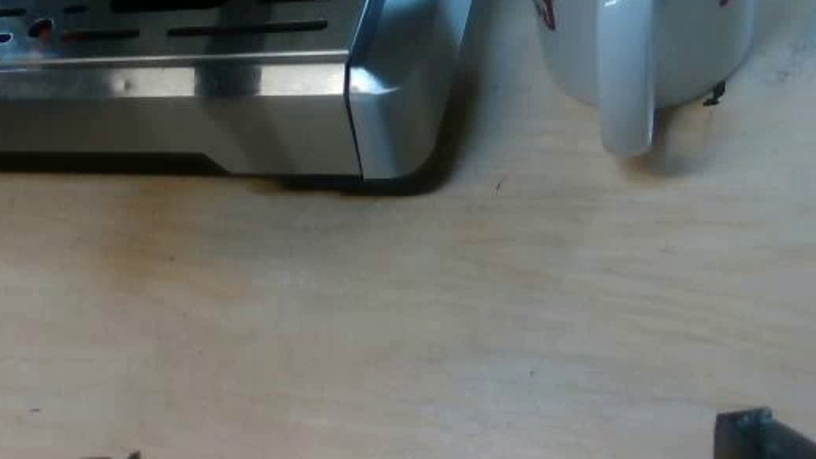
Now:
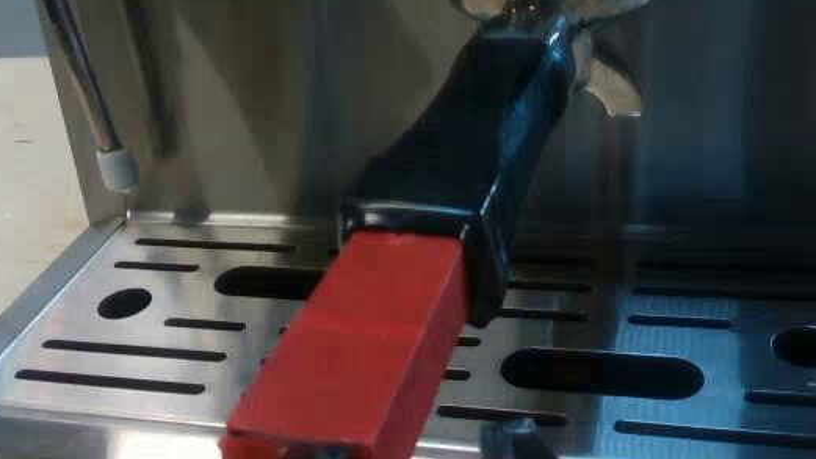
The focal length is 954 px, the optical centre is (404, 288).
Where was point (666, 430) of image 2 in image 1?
[201, 30]
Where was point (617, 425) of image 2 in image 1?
[170, 31]
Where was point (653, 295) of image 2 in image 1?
out of view
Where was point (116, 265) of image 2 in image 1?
out of view
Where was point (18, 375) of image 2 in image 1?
out of view
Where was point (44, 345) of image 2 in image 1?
out of view
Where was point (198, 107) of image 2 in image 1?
out of view
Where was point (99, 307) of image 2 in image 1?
out of view
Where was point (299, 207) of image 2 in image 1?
out of view
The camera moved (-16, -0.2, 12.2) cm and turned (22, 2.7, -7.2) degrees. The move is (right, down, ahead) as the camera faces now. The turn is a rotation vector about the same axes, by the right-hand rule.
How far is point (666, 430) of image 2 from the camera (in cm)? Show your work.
In image 1: (201, 30)
Lens distortion: small
Corrected for the turn = (201, 30) rotated by (-22, -2.7, 7.2) degrees = (171, 376)
Shift in x = 171 - 666 = -495 px
Pixels from centre = 171 - 404 = -233 px
Depth = (focal length * move right - pixels from centre * move ahead) / shift = (954 * (-16) - (-233) * 12.2) / (-495) = (-15264 - (-2842.6)) / (-495) = -12421.4 / (-495) = 25.1 cm
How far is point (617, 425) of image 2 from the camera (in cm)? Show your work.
In image 1: (170, 31)
Lens distortion: small
Corrected for the turn = (170, 31) rotated by (-22, -2.7, 7.2) degrees = (141, 373)
Shift in x = 141 - 617 = -476 px
Pixels from centre = 141 - 404 = -263 px
Depth = (focal length * move right - pixels from centre * move ahead) / shift = (954 * (-16) - (-263) * 12.2) / (-476) = (-15264 - (-3208.6)) / (-476) = -12055.4 / (-476) = 25.3 cm
